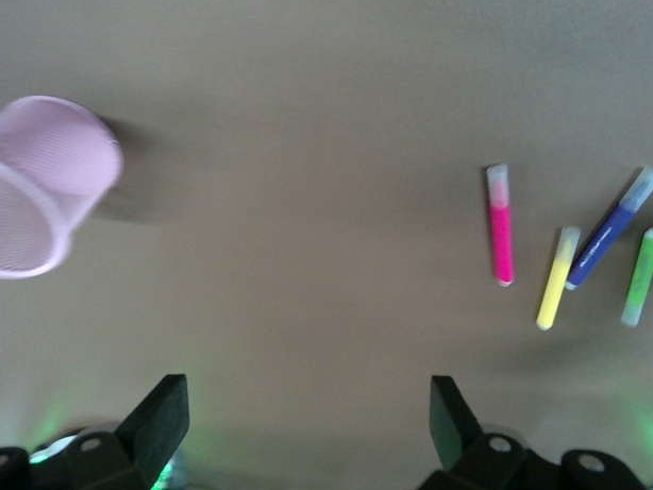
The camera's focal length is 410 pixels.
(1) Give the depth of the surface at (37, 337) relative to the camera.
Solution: 0.45 m
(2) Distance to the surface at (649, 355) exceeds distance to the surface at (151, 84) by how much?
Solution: 0.20 m
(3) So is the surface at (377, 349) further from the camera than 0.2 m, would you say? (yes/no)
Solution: Yes
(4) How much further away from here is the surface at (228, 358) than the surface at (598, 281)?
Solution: 0.06 m
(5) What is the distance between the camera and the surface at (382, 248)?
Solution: 0.38 m
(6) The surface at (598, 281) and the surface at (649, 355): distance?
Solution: 0.17 m
